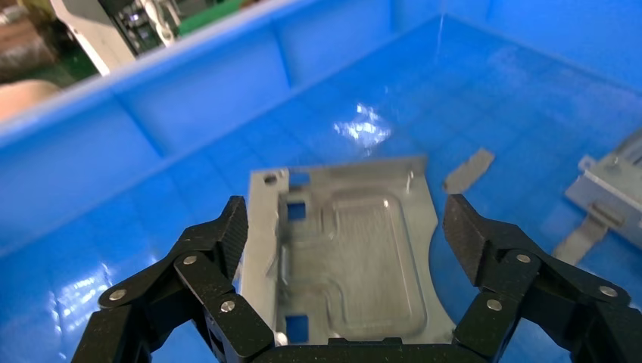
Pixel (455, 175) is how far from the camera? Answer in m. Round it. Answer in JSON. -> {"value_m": 0.31}
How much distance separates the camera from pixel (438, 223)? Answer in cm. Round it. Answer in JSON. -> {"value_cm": 28}
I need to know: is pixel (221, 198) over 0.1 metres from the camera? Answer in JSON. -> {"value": true}
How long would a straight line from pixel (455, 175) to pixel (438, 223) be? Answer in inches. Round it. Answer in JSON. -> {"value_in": 2}
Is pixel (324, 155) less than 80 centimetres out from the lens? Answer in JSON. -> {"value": true}
